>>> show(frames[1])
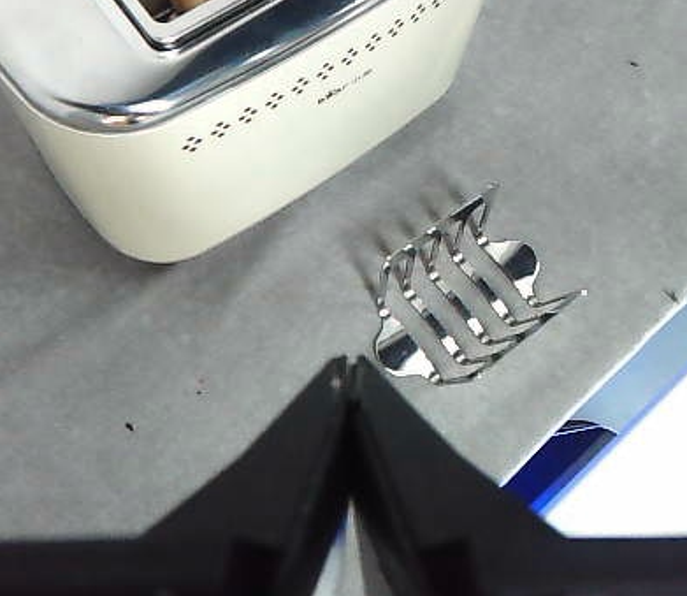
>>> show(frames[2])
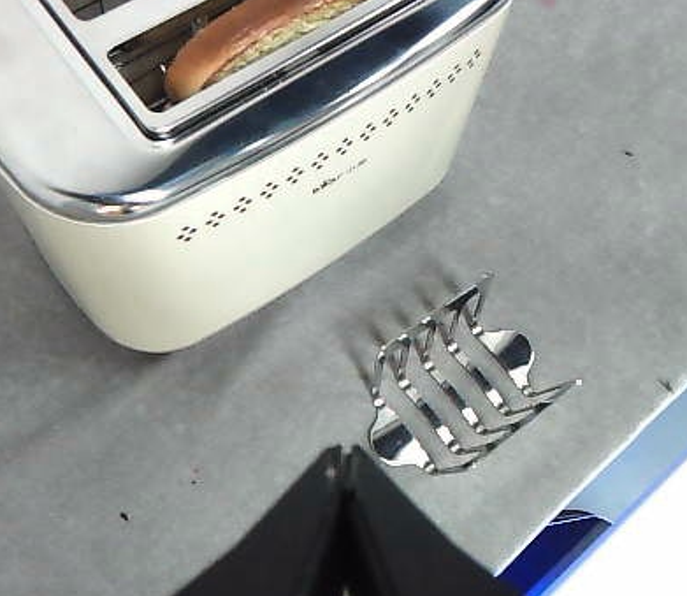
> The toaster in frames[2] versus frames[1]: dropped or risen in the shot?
dropped
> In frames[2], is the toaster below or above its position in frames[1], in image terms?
below
